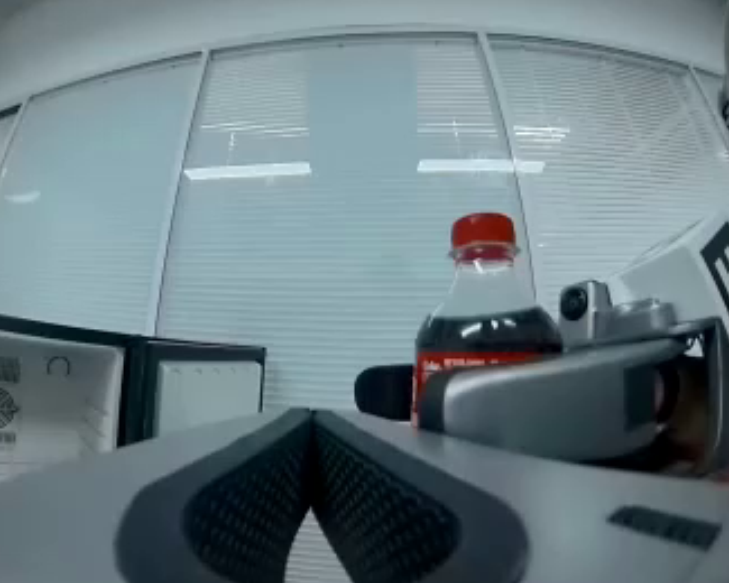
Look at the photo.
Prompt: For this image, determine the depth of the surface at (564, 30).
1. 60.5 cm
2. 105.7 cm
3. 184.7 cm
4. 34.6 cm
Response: 2

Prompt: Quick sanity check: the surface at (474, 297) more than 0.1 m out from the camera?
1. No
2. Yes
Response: 2

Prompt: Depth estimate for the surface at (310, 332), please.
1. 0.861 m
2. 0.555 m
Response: 1

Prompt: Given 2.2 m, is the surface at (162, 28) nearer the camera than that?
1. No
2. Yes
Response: 2

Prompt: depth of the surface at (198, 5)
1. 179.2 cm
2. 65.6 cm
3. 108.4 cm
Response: 3

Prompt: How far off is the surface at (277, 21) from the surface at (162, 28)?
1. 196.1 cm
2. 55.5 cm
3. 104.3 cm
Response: 2

